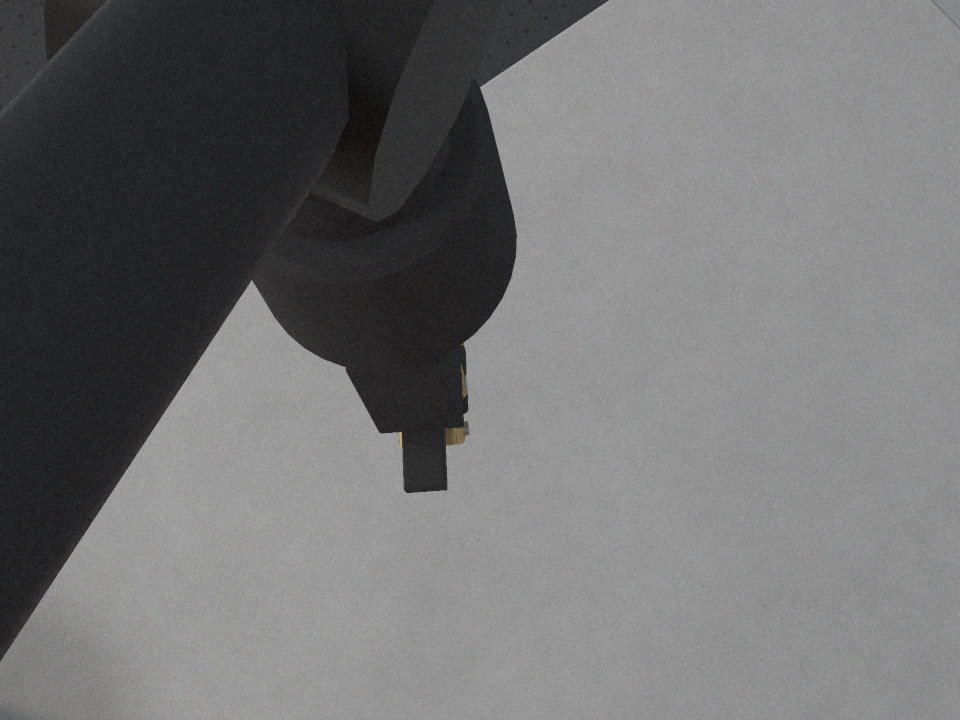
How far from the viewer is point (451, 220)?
0.49 m

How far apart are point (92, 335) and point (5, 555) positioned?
4.1cm

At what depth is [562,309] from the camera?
2.989 ft

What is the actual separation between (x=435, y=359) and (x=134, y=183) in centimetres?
22.6

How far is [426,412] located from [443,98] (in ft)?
0.56

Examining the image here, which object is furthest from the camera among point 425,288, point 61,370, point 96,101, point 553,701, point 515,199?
point 515,199

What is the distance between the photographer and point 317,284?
1.619 ft

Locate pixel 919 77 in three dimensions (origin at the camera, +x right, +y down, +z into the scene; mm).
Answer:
(203, -130, 963)

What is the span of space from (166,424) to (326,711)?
0.465 ft

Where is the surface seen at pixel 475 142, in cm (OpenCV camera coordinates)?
(-0.1, -5.2, 49.6)

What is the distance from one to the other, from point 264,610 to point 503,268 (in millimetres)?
346

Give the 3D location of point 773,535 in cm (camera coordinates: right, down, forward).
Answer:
(12.3, 7.4, 87.4)

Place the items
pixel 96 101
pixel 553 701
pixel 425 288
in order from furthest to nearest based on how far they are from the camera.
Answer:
pixel 553 701
pixel 425 288
pixel 96 101

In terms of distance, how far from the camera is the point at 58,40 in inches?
16.57

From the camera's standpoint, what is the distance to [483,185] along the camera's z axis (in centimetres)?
49.7

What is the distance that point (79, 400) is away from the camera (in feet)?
1.00

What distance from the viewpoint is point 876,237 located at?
0.93 m

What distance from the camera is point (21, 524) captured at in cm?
28.7

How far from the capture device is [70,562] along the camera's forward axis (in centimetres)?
85.8

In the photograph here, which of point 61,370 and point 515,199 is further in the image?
point 515,199

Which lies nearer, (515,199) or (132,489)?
(132,489)

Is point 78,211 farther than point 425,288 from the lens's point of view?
No

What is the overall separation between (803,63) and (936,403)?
17.5cm
